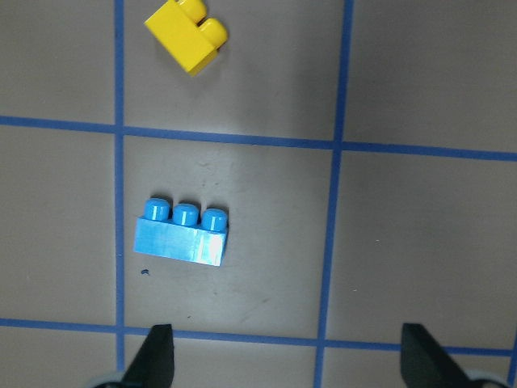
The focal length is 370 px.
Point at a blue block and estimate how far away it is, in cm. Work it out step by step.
Location: (176, 238)
Opposite edges: (136, 223), (225, 239)
Span in pixels = √((225 − 136)² + (239 − 223)²) = 90 px
True span ≈ 9.6 cm
Depth = focal length × true span / span in pixels = 370 × 9.6 / 90 = 39.5 cm
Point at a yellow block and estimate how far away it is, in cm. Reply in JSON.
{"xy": [192, 44], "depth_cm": 36.8}
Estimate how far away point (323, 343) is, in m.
0.45
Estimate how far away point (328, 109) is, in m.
0.41
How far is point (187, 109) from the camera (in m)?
0.41
